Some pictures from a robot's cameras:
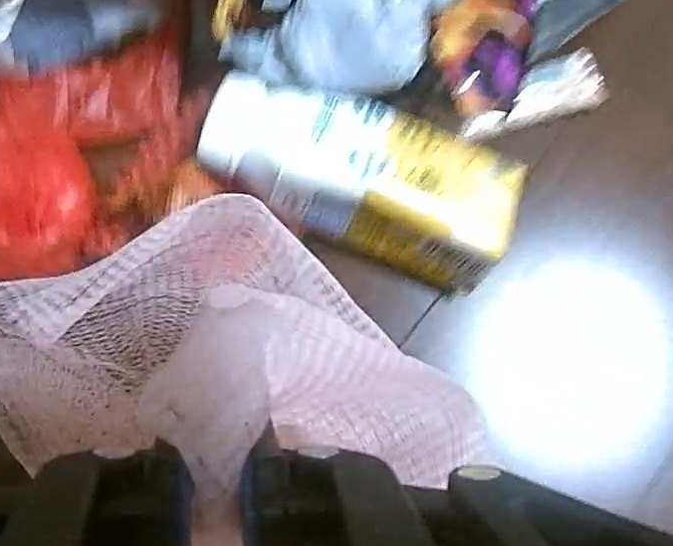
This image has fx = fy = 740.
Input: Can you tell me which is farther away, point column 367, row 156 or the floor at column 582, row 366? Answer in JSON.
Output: {"value": "floor at column 582, row 366"}
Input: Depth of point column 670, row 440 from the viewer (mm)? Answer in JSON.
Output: {"value_mm": 328}
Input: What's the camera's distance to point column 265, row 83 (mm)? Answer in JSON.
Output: {"value_mm": 279}
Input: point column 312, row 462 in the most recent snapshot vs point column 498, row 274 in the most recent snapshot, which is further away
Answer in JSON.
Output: {"value": "point column 498, row 274 in the most recent snapshot"}
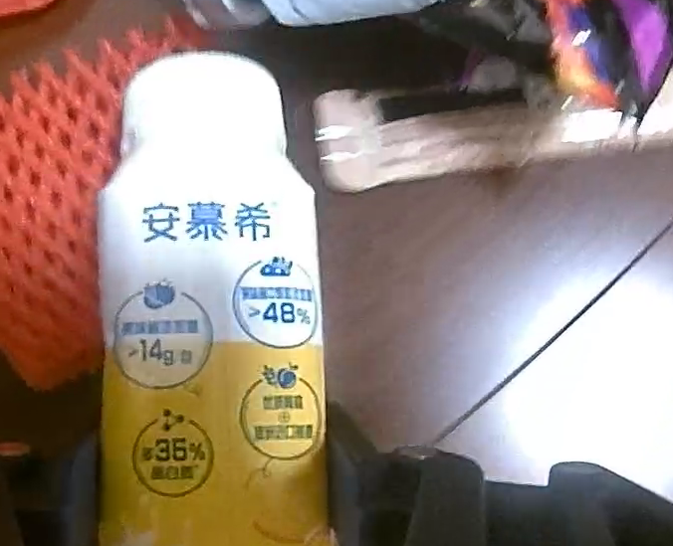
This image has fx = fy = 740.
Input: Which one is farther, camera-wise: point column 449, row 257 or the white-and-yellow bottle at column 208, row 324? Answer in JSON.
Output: {"value": "point column 449, row 257"}
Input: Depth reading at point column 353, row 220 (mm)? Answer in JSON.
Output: {"value_mm": 217}
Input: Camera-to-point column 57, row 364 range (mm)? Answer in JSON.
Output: {"value_mm": 203}
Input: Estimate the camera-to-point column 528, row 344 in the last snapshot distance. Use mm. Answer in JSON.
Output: {"value_mm": 215}
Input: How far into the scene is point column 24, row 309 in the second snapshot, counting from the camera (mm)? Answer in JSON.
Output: {"value_mm": 202}
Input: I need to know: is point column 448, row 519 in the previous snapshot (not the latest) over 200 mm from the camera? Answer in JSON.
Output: {"value": false}
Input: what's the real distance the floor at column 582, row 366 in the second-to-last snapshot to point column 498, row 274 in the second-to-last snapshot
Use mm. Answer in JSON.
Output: {"value_mm": 60}
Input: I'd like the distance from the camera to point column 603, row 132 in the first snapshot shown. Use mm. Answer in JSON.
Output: {"value_mm": 346}
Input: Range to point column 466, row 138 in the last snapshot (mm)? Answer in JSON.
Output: {"value_mm": 215}
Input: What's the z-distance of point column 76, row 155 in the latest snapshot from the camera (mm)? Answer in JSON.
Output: {"value_mm": 204}
